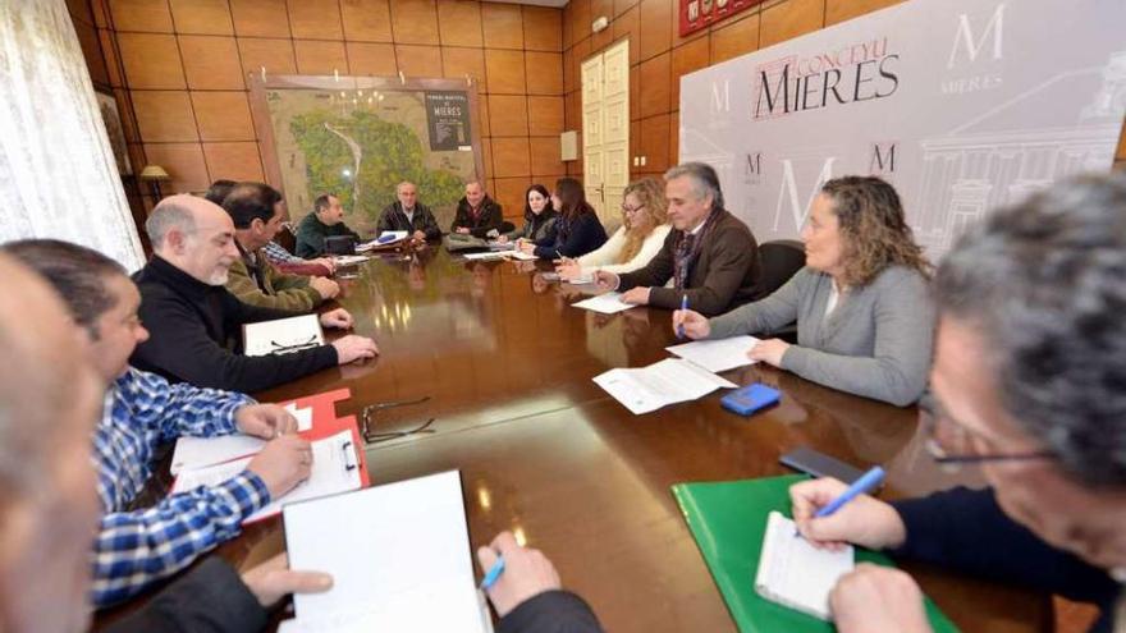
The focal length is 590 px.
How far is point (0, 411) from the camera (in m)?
0.300
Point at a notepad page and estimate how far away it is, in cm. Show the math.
Location: (799, 569)
Endpoints: (765, 536), (831, 614)
Apparent size = sqrt((831 - 765)^2 + (614 - 536)^2) = 102 px
Actual size: about 10.4 cm
Depth = focal length * actual size / apparent size = 590 * 10.4 / 102 = 60.2 cm
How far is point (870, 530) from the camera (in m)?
0.621
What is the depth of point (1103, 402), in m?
0.374
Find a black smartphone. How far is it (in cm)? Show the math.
Location: (820, 464)
Endpoints: (782, 455), (861, 476)
Apparent size = sqrt((861 - 782)^2 + (476 - 455)^2) = 82 px
Actual size: about 10.6 cm
Depth = focal length * actual size / apparent size = 590 * 10.6 / 82 = 76.3 cm
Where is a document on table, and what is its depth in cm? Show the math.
Location: (315, 486)
Endpoints: (172, 489), (358, 466)
Apparent size = sqrt((358 - 172)^2 + (489 - 466)^2) = 187 px
Actual size: about 25.7 cm
Depth = focal length * actual size / apparent size = 590 * 25.7 / 187 = 81.1 cm
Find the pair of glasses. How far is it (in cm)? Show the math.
Location: (965, 444)
Endpoints: (925, 432), (1054, 458)
Apparent size = sqrt((1054 - 925)^2 + (458 - 432)^2) = 132 px
Actual size: about 10.6 cm
Depth = focal length * actual size / apparent size = 590 * 10.6 / 132 = 47.4 cm
